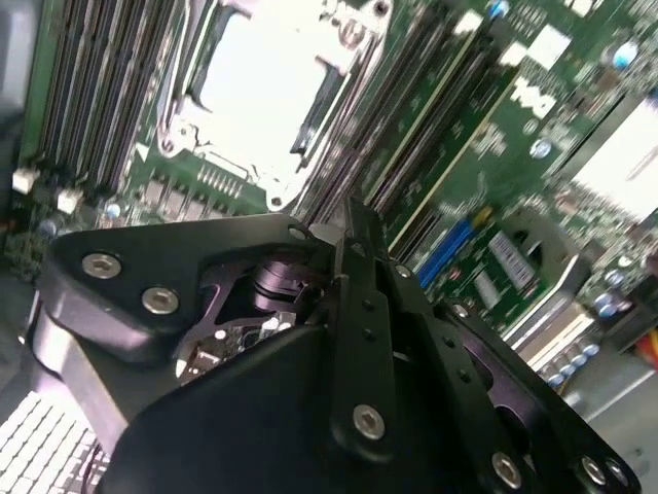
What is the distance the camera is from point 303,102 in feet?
0.559

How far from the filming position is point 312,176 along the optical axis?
192 mm

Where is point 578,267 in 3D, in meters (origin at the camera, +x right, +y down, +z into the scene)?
(0.084, 0.008, 0.136)

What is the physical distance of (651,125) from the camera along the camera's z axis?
0.167 meters

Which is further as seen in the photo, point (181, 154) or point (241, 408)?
point (181, 154)

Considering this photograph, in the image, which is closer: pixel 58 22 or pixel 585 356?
pixel 58 22

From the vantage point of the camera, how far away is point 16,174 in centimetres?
17.8

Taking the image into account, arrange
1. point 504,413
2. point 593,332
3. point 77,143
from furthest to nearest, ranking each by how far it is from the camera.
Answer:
point 593,332 > point 77,143 > point 504,413

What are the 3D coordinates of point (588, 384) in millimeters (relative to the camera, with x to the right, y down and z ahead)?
(154, 83, 237)

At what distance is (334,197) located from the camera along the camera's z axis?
0.197m

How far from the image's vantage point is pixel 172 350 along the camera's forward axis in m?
0.070

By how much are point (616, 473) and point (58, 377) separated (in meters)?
0.111

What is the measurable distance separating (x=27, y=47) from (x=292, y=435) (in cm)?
19.2

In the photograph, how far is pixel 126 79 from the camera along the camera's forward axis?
173 millimetres

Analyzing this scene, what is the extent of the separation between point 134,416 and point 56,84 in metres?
0.172

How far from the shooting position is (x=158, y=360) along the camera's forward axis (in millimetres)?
70

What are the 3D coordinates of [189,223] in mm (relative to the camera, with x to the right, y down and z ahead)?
(-32, -5, 96)

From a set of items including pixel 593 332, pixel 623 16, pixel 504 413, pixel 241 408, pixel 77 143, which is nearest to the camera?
pixel 241 408

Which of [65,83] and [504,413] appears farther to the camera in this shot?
[65,83]

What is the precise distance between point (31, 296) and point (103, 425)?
0.202 m

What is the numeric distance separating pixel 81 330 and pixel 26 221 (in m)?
0.186

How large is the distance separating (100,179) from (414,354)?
0.172 m

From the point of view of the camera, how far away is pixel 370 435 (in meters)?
0.062
